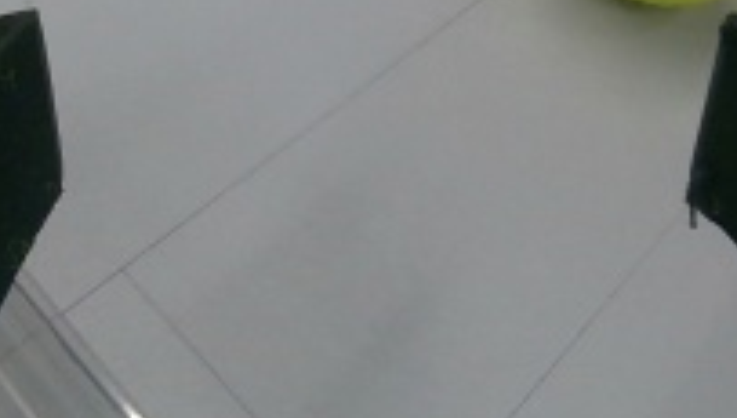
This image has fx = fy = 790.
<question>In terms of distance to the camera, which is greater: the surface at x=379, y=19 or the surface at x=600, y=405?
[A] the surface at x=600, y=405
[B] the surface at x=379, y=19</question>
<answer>B</answer>
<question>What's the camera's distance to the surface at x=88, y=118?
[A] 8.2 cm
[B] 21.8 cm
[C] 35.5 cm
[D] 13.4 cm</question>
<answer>B</answer>
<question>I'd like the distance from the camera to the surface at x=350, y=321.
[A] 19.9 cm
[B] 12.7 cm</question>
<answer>A</answer>
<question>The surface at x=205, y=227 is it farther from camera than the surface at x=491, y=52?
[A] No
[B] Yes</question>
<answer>A</answer>
